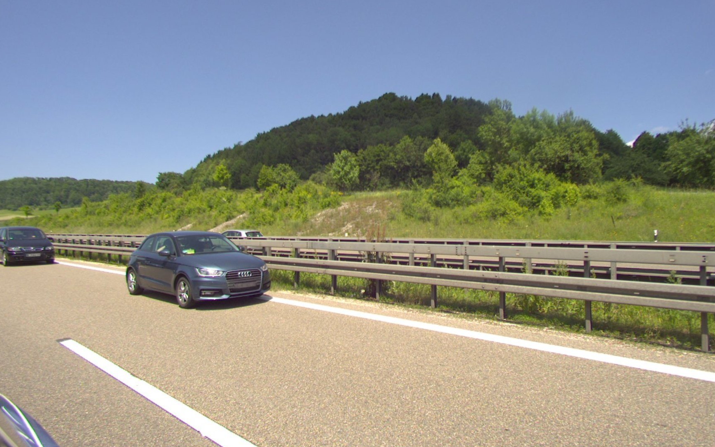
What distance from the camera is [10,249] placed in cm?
1729

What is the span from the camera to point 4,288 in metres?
10.8

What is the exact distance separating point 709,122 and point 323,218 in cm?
4469

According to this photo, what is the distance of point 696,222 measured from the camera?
2372 centimetres

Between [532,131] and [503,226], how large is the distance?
23175 millimetres

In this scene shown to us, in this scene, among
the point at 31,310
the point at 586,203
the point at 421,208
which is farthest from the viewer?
the point at 421,208

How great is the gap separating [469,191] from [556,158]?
14.9 metres

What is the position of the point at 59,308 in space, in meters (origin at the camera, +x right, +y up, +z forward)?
(-5.63, -1.56, 7.88)

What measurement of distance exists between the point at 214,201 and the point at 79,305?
64255mm

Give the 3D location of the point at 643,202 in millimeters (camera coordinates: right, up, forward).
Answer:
(19269, 1403, 27993)

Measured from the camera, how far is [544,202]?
3100 centimetres

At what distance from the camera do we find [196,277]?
785 cm

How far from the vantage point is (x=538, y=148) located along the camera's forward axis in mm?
49253

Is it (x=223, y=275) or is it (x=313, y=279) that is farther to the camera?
(x=313, y=279)

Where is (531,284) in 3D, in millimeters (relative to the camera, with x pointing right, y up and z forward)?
(2632, -891, 6268)

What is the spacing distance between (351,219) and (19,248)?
29.7 m

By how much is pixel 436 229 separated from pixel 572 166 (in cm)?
2156

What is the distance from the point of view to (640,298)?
17.6 ft

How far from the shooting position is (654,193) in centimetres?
2842

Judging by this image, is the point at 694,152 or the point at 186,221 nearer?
the point at 694,152

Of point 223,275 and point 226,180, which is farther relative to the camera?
point 226,180

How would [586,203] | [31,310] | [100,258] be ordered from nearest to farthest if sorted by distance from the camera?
[31,310]
[100,258]
[586,203]

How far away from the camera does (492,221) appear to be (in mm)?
32032
